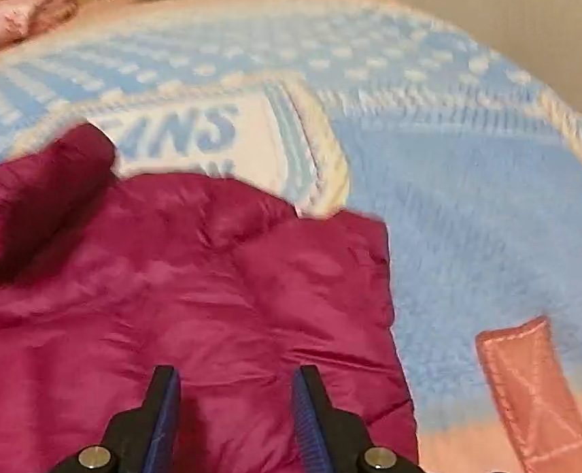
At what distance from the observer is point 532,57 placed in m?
1.390

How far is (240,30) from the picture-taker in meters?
0.624

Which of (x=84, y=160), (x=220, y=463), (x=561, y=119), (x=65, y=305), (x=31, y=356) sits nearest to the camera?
(x=220, y=463)

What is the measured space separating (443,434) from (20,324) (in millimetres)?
201

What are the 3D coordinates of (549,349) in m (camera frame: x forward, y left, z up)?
(0.175, -0.131, -0.052)

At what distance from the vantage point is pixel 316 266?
0.166 metres

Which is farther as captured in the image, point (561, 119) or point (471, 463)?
point (561, 119)

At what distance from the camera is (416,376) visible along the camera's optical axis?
0.565 ft

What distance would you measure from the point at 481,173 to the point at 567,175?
0.304 ft

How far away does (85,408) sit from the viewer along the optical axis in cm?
13.2

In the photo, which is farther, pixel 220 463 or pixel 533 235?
pixel 533 235

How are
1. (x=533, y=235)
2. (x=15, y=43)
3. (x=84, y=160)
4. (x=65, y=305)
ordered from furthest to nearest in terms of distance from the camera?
(x=15, y=43) → (x=533, y=235) → (x=84, y=160) → (x=65, y=305)

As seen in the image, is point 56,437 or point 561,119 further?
point 561,119

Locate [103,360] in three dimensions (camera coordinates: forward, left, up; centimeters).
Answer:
(14.5, 7.2, -4.8)

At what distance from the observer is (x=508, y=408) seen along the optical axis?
156 mm

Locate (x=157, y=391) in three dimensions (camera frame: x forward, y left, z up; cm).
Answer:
(9.3, 3.2, -3.8)

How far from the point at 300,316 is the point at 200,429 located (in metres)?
0.055

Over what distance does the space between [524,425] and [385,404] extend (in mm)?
76

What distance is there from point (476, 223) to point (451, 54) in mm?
385

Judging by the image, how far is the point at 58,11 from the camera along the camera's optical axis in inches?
39.70

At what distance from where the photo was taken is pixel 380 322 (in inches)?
5.95

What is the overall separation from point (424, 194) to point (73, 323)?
0.728ft

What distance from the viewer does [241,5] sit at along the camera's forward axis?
0.820 m
